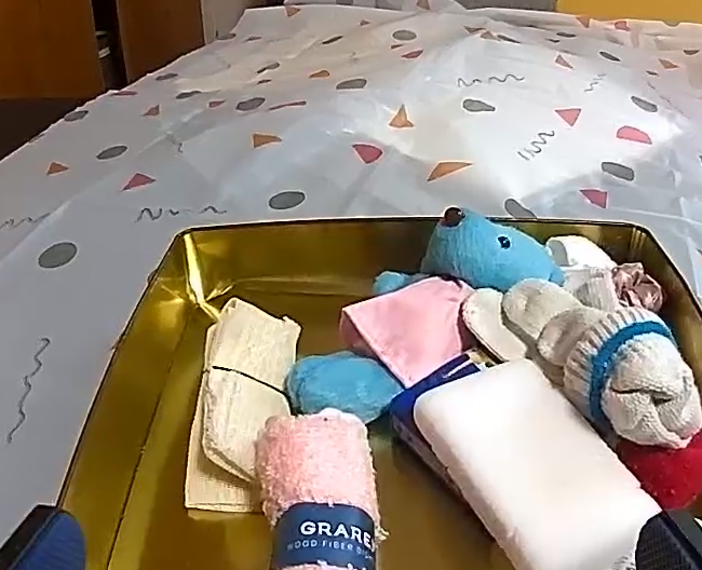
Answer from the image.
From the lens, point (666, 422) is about 22.8 centimetres away.
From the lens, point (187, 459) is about 30.5 centimetres away.
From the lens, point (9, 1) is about 99.2 centimetres away.
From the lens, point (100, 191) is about 54.0 centimetres away.
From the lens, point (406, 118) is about 60.6 centimetres away.
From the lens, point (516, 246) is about 33.0 centimetres away.
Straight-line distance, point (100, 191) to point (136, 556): 36.5 centimetres.
